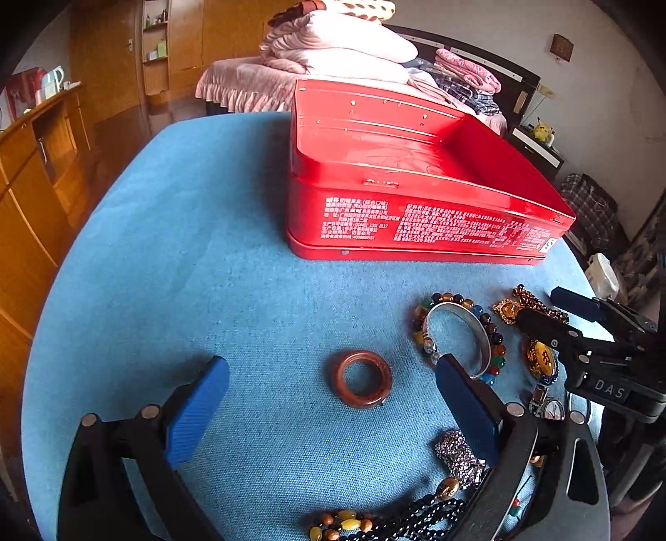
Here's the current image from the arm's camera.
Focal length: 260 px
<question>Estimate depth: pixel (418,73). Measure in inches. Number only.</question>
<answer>43.1</answer>
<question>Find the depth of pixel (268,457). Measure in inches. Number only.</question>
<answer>3.6</answer>
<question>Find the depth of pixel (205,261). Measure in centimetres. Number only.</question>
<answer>14.6</answer>
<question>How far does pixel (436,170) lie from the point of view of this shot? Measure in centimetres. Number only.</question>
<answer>26.3</answer>
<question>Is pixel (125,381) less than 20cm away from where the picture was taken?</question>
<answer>Yes.</answer>
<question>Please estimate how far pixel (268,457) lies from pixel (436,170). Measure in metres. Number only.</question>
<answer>0.310</answer>
